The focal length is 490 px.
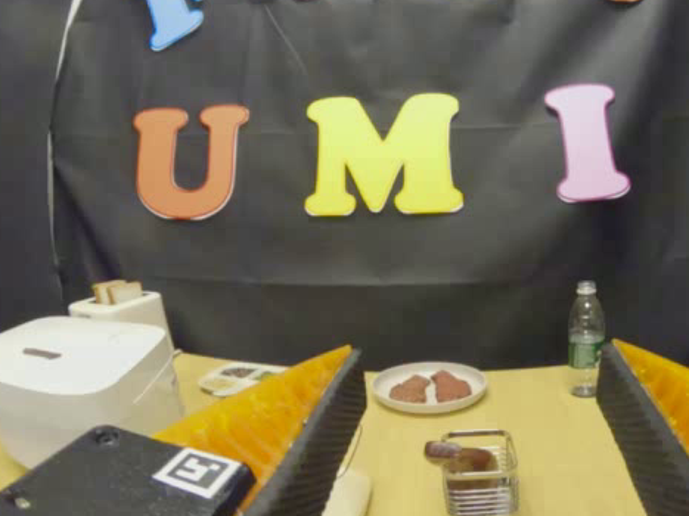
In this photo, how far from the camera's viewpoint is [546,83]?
92.3cm

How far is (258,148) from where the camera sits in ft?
3.50

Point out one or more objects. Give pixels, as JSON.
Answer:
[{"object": "wire chopstick holder", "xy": [478, 490]}]

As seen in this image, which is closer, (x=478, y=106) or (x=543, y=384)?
(x=543, y=384)

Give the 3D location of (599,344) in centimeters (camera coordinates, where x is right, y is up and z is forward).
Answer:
(39.3, -17.5, 67.1)

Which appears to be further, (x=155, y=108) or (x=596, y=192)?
(x=155, y=108)

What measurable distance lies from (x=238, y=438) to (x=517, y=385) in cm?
77.9

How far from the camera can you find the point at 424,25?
3.163 ft

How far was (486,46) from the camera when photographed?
3.107 feet

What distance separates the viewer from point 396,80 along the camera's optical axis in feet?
3.28

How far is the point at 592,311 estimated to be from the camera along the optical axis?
0.67 metres

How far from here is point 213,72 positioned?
3.493ft

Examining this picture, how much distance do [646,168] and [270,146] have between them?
872 mm

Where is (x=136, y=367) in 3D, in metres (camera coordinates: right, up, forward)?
(-0.236, -0.145, 0.473)

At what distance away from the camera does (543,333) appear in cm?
97.7

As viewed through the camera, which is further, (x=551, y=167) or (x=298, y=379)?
(x=551, y=167)

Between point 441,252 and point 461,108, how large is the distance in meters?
0.37

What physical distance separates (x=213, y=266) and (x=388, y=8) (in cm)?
80.5
